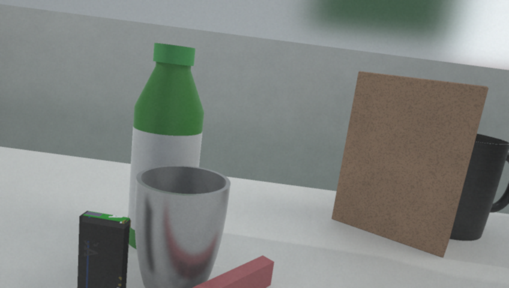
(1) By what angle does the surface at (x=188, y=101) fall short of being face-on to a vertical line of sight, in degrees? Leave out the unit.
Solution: 67
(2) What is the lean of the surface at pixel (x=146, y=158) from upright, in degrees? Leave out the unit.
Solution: 0
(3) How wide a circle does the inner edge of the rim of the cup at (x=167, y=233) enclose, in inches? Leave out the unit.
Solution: 2.1
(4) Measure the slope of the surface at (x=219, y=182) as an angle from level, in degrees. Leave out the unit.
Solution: 90
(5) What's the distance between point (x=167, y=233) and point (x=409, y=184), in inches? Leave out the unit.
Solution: 9.2
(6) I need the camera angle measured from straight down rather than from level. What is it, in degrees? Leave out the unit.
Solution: 78
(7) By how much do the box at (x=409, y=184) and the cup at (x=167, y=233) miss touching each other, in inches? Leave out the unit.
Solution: 6.5
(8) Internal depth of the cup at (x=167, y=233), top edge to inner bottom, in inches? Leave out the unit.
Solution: 2.7
